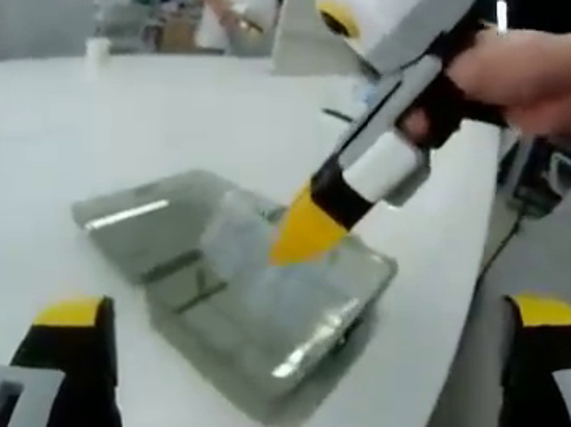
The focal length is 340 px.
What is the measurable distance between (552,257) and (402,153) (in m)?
0.245

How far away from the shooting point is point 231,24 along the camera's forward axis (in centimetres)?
141.0

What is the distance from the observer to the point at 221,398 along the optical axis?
192mm

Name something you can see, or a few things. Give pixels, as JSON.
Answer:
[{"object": "clear fixture box", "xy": [260, 302]}]

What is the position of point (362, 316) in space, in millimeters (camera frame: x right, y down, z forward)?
(51, 72, 226)

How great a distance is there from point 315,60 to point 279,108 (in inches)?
27.03

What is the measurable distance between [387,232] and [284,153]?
8.85 inches

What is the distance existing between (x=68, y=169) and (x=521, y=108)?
0.444 metres

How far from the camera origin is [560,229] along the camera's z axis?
0.865 ft

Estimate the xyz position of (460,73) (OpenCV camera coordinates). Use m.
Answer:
(0.079, -0.061, 0.130)

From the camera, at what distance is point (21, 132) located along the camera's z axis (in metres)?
0.392

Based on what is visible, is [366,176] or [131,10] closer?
[366,176]

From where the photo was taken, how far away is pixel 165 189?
0.337 m

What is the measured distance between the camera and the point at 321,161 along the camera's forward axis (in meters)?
0.552

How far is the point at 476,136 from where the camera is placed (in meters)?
1.091

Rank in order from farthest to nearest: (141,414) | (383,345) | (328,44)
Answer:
1. (328,44)
2. (383,345)
3. (141,414)

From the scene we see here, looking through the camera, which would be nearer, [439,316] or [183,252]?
[183,252]

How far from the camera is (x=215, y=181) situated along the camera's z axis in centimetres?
36.9
